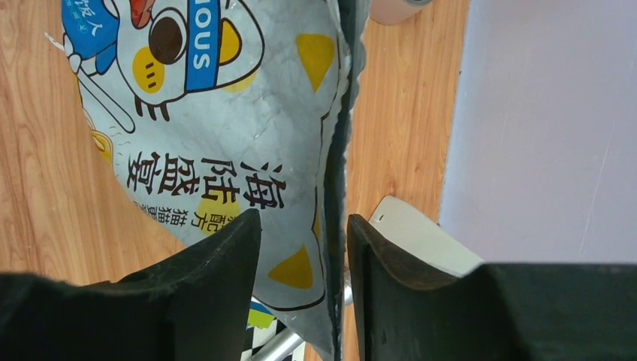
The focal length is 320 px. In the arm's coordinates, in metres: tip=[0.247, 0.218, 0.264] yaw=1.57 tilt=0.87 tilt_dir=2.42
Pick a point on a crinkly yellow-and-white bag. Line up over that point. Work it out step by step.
Crinkly yellow-and-white bag: at (213, 75)
Spot straight below the gripper: (302, 217)
Offset right in the picture ≈ -0.021 m
Offset up in the picture ≈ 0.065 m
Picture right, in the arm's axes = (cos(yaw), sin(yaw)) = (cos(1.57), sin(1.57)) = (0.001, 1.000)
Picture up, in the arm's axes = (-sin(yaw), cos(yaw)) = (-1.000, 0.001)
Move = offset right * picture right + offset up * picture up = -0.021 * (0.001, 1.000) + 0.065 * (-1.000, 0.001) = (-0.065, -0.021) m
New position = tip + move = (0.247, 0.218) + (-0.065, -0.021) = (0.182, 0.197) m
Distance to move = sqrt((-0.065)^2 + (-0.021)^2) = 0.068 m
Lined up already (within 0.02 m)? 0.068 >= 0.02, so no
